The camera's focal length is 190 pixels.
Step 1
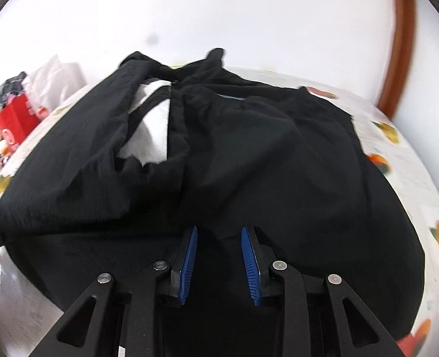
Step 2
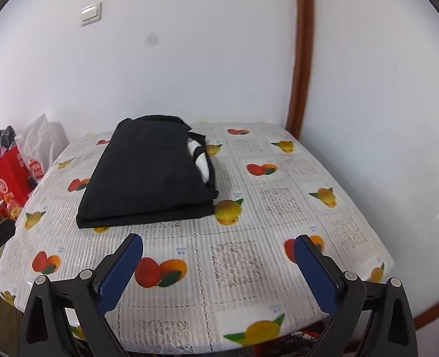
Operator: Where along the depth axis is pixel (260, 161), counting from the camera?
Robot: 494 mm
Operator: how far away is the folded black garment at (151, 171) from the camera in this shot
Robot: 351 mm
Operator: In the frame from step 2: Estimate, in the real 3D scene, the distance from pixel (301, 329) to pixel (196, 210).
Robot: 270 mm
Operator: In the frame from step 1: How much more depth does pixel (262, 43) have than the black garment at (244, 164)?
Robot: 228 mm
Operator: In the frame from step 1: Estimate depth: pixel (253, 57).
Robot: 401 mm
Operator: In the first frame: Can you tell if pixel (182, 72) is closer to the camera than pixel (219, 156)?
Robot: no
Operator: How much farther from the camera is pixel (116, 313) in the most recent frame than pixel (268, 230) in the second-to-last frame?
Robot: 54 mm
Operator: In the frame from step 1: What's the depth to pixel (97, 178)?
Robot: 103 mm
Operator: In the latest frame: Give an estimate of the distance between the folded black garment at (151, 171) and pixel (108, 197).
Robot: 99 mm
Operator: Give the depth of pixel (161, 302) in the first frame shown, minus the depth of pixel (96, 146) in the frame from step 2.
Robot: -507 mm
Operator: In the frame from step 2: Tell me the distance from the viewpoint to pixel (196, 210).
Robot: 338 mm
